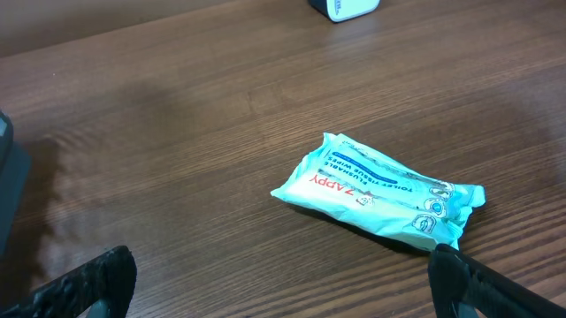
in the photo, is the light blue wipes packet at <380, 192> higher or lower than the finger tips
Higher
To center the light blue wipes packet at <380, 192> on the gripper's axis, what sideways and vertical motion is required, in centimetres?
Right by 6.3 cm, down by 2.9 cm
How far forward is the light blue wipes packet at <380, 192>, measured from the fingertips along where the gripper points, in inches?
Roughly 3.5 in
